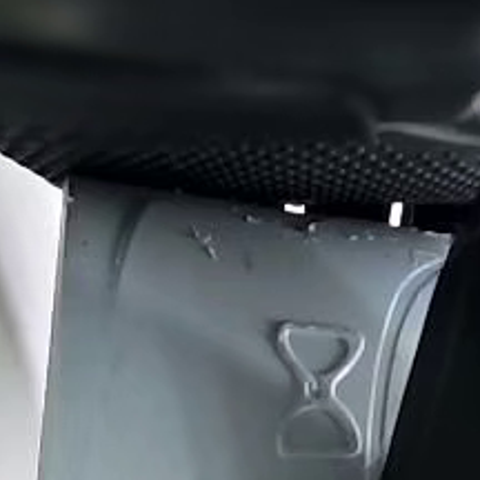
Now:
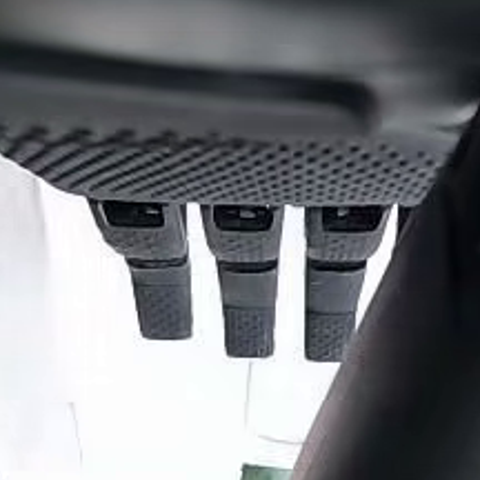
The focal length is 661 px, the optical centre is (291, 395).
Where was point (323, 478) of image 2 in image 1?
on the gripper
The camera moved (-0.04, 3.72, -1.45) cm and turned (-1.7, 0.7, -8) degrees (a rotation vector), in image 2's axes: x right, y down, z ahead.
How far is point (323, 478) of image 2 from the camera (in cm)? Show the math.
Match in image 1: it moves with the camera, so can't triangulate
Estimated depth ≈ 6.8 cm
